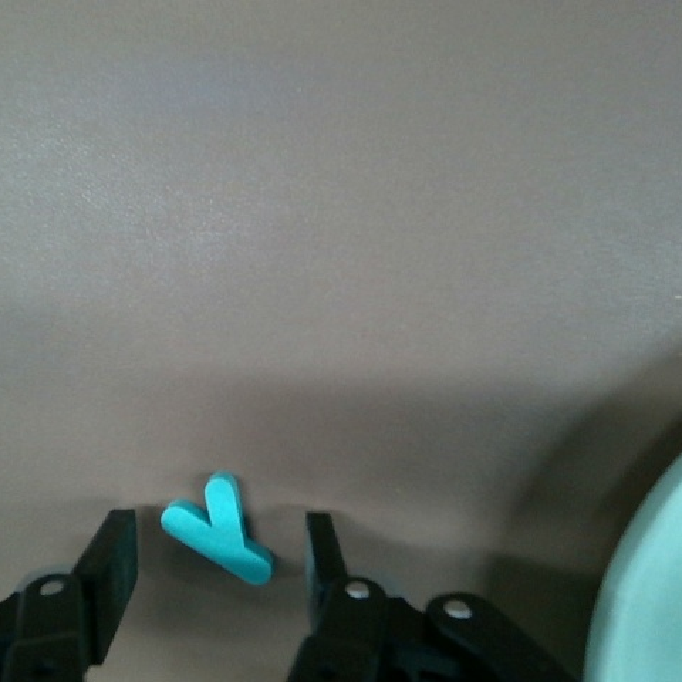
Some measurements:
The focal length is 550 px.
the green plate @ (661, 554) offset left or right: 109 mm right
